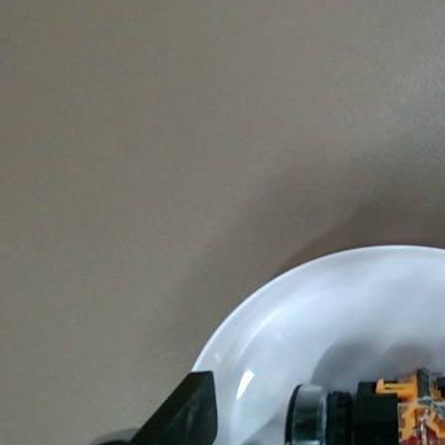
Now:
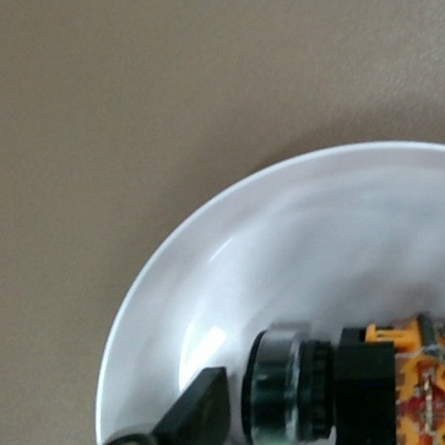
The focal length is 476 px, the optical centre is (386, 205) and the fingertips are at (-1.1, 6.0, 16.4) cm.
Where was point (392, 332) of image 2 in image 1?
[397, 385]
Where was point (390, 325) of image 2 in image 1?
[395, 379]
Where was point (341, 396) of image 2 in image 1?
[358, 436]
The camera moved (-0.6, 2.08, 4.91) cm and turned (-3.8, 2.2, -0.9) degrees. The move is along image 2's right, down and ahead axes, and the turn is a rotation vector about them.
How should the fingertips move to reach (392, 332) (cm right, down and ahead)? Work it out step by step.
Match in image 1: (397, 385)
Lens distortion: small
With the camera's turn undone = (397, 385) rotated by (3.8, -2.2, 0.9) degrees = (376, 350)
Shift in y = 350 - 332 = 18 px
Pixels from centre = 350 - 205 = 145 px
Depth = (focal length * move down - pixels from centre * move ahead) / shift = (476 * 2.08 - 145 * 4.91) / 18 = (990.08 - 711.95) / 18 = 278.13 / 18 = 15.5 cm
Right of the camera = (x - centre x) * depth / focal length = (392 - 386) * 15.5 / 476 = 0.2 cm
Down from the camera = (y - centre y) * depth / focal length = (332 - 205) * 15.5 / 476 = 4.1 cm
Offset = (right, down, depth) - fingertips = (0.2, 4.1, 15.5) - (-1.1, 6.0, 16.4) = (1.3, -1.9, -0.9) cm
Would closing now pinch that exact spot? no
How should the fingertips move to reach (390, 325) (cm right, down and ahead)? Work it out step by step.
Match in image 1: (395, 379)
Lens distortion: small
With the camera's turn undone = (395, 379) rotated by (3.8, -2.2, 0.9) degrees = (374, 344)
Shift in y = 344 - 325 = 19 px
Pixels from centre = 344 - 205 = 139 px
Depth = (focal length * move down - pixels from centre * move ahead) / shift = (476 * 2.08 - 139 * 4.91) / 19 = (990.08 - 682.49) / 19 = 307.59 / 19 = 16.2 cm
Right of the camera = (x - centre x) * depth / focal length = (390 - 386) * 16.2 / 476 = 0.1 cm
Down from the camera = (y - centre y) * depth / focal length = (325 - 205) * 16.2 / 476 = 4.1 cm
Offset = (right, down, depth) - fingertips = (0.1, 4.1, 16.2) - (-1.1, 6.0, 16.4) = (1.2, -1.9, -0.2) cm
Would closing now pinch that exact spot? no
